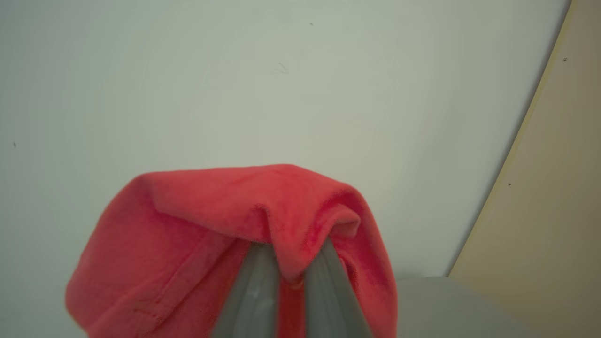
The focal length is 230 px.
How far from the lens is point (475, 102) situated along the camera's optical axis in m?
0.526

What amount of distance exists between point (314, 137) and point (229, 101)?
17.3 cm

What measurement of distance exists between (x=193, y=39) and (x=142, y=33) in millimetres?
66

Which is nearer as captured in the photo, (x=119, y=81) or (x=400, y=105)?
(x=119, y=81)

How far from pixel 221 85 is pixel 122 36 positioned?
140 mm

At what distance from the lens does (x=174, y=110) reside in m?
0.355

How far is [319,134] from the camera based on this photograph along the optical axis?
0.463 meters

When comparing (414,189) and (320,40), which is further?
(414,189)

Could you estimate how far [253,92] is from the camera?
1.258 ft

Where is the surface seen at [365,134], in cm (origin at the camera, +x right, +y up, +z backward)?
(13.5, 11.1, -48.9)

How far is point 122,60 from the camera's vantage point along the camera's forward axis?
0.309 metres

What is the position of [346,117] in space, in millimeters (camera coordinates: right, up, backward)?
(89, 139, -459)

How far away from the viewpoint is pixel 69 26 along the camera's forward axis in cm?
28.1

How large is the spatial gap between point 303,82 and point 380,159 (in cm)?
25.3

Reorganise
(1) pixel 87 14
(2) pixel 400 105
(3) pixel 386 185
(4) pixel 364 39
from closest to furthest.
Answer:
1. (1) pixel 87 14
2. (4) pixel 364 39
3. (2) pixel 400 105
4. (3) pixel 386 185

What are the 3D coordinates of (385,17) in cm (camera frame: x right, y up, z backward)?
(14.9, 30.0, -40.1)

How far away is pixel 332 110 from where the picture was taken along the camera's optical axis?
0.444 meters

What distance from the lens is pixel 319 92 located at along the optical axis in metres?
0.421

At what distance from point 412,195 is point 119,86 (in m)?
0.654

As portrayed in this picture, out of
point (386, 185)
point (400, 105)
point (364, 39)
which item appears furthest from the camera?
point (386, 185)

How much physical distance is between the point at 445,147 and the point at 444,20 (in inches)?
10.69

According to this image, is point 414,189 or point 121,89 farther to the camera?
point 414,189

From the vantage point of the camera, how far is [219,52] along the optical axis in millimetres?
342
